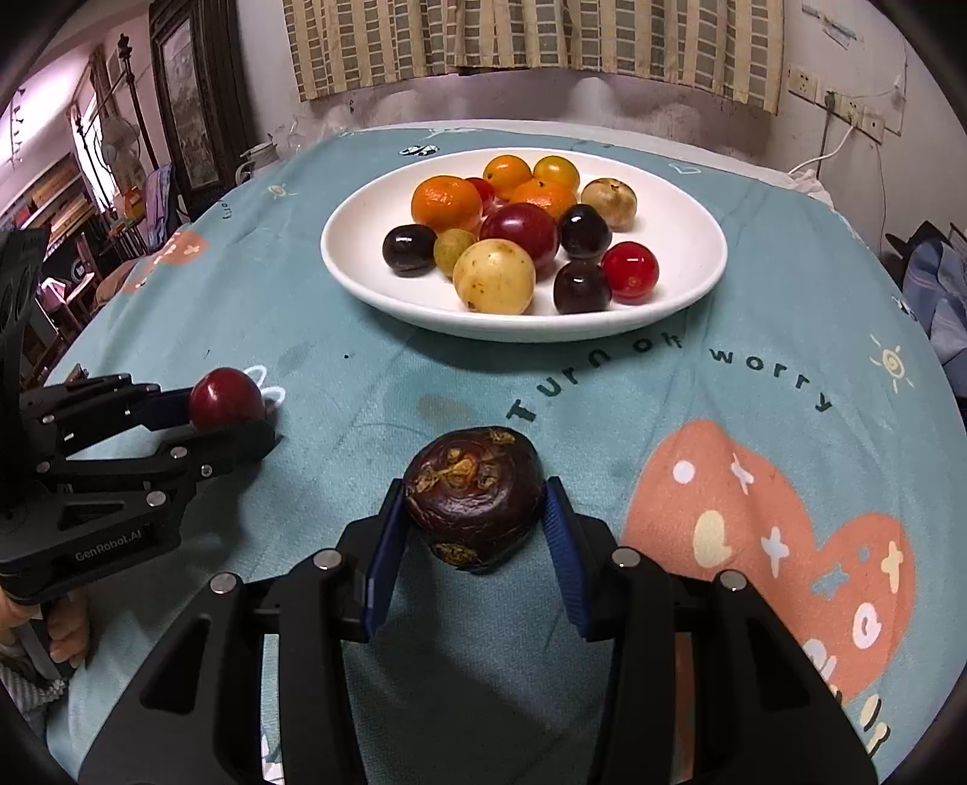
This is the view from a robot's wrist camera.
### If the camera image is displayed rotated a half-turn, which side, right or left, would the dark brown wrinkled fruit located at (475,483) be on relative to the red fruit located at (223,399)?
left

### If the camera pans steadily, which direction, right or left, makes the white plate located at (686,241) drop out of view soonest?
left

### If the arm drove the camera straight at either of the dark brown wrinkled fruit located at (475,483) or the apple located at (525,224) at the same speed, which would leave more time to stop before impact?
the apple

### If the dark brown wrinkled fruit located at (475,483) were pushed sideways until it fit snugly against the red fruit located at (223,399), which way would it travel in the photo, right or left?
left

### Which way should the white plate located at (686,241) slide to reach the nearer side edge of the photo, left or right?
right

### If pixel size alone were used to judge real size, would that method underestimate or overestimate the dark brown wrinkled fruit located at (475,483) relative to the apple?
overestimate

